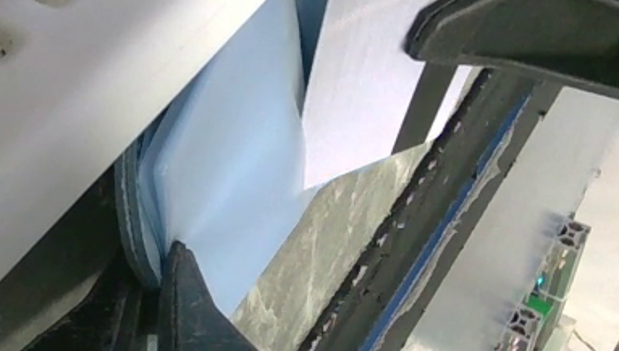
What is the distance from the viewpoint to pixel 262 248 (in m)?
0.185

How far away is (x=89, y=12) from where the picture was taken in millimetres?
74

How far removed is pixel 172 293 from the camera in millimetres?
109

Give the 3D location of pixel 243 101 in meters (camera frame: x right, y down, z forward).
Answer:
(-0.014, -0.015, 0.142)

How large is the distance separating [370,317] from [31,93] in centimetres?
28.1

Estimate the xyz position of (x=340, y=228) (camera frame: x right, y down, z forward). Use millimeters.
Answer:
(10, 19, 258)

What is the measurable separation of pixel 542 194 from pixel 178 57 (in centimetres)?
56.8

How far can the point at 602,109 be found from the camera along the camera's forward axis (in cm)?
68.2

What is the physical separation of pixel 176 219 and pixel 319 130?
0.177ft

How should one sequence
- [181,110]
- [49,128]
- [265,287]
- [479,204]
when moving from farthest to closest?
1. [479,204]
2. [265,287]
3. [181,110]
4. [49,128]

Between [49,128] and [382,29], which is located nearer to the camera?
[49,128]

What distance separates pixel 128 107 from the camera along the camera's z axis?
0.073 m

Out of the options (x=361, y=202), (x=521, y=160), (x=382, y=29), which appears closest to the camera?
(x=382, y=29)

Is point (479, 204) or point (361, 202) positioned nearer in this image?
point (361, 202)

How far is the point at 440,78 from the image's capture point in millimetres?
191

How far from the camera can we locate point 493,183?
0.415m

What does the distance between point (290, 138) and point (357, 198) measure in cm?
9.6

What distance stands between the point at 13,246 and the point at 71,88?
1.7 cm

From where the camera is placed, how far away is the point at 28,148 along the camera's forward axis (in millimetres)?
65

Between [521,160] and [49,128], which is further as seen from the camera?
[521,160]

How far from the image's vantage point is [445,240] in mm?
371

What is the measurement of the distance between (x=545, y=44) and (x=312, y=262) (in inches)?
4.14

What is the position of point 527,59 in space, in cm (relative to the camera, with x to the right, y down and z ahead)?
(5.4, -2.9, 18.8)
